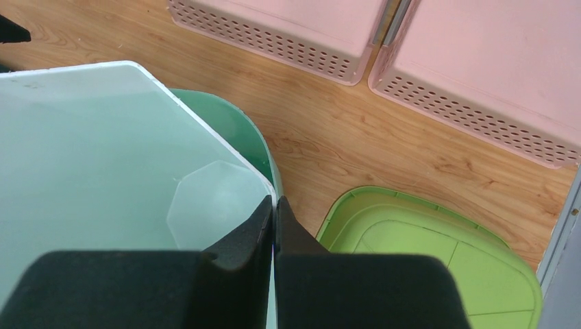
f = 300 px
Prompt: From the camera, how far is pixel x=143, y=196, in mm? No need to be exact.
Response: 212

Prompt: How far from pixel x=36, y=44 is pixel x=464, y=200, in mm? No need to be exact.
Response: 670

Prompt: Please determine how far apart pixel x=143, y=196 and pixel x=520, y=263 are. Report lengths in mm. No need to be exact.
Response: 398

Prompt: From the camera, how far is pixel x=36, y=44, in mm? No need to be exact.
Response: 441

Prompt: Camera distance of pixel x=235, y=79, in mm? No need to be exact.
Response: 429

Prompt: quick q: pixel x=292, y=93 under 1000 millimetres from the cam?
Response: yes

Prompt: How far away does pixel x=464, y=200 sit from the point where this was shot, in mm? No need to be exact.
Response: 410

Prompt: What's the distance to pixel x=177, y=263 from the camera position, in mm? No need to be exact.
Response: 33

